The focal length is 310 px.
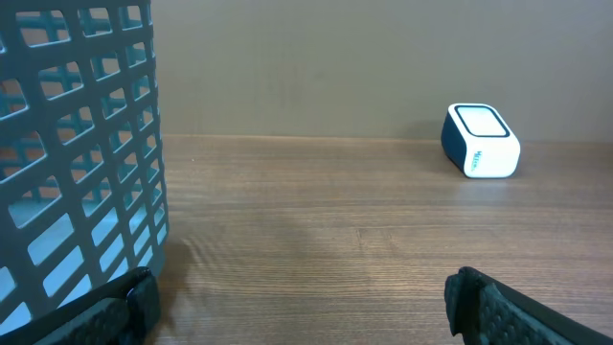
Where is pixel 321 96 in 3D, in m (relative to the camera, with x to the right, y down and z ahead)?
(0.027, -0.146, 0.592)

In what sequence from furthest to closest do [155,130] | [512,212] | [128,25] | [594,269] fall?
1. [512,212]
2. [594,269]
3. [155,130]
4. [128,25]

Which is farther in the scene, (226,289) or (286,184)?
(286,184)

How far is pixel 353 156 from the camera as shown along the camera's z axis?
552mm

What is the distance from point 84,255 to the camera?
0.18 metres

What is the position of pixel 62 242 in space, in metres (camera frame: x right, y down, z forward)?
(-0.125, 0.036, 0.157)

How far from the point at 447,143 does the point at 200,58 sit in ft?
1.53

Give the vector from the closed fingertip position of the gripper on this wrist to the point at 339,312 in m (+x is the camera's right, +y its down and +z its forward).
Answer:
(0.030, 0.093, 0.187)

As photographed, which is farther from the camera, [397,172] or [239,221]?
[397,172]

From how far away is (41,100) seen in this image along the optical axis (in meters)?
0.14

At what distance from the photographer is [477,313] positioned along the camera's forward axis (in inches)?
3.29

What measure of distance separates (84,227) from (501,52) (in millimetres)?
659

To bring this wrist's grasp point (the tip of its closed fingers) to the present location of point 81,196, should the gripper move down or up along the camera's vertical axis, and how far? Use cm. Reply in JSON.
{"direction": "up", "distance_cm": 2.1}

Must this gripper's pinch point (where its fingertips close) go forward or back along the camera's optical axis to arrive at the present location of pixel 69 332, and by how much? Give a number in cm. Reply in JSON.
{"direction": "back", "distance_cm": 3.4}

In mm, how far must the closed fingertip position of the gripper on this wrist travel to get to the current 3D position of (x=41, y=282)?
137

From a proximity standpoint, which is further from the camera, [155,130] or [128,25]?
[155,130]

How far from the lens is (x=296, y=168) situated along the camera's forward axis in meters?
0.51

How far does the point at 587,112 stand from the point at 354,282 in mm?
639

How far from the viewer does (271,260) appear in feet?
1.10

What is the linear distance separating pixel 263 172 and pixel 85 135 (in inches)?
13.14

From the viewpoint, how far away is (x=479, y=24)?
20.97 inches

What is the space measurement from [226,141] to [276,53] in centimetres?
18.7

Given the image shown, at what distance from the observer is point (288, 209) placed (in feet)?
1.36

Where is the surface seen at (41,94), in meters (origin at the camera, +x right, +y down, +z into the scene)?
(-0.117, -0.035, 0.135)

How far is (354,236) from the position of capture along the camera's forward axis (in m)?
0.37

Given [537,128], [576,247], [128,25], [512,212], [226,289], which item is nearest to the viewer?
[128,25]

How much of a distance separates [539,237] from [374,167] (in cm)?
24.3
